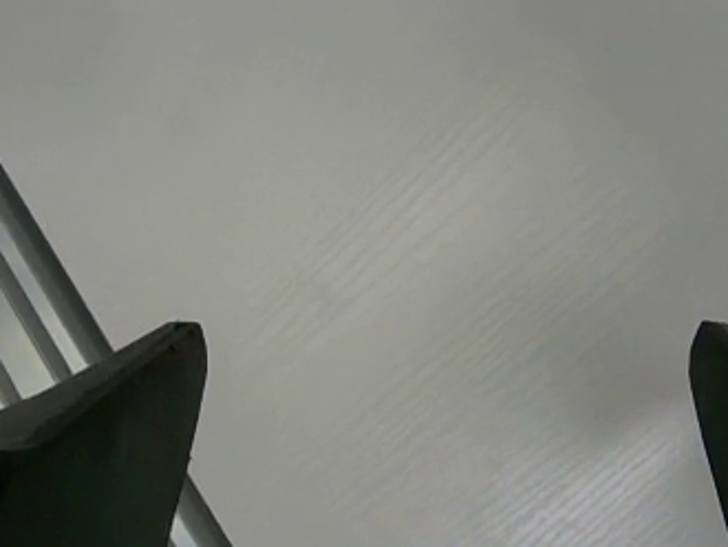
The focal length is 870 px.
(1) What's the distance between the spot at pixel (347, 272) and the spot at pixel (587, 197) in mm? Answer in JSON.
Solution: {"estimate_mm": 100}
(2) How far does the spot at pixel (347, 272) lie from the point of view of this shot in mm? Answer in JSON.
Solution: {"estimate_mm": 348}
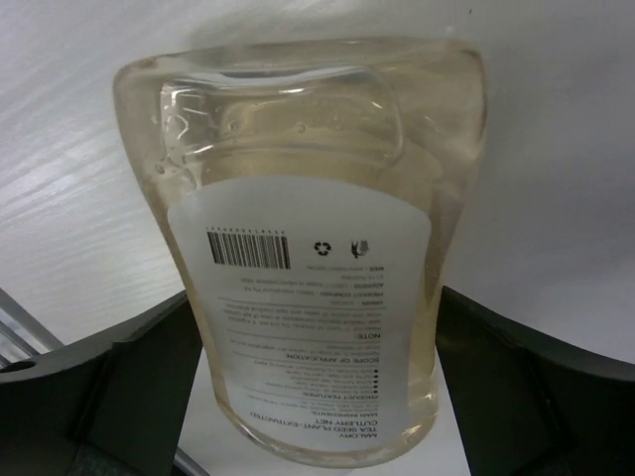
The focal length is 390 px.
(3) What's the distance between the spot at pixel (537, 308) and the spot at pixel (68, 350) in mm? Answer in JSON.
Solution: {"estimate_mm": 159}
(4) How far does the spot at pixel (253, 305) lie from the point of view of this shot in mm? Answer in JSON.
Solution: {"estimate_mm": 110}
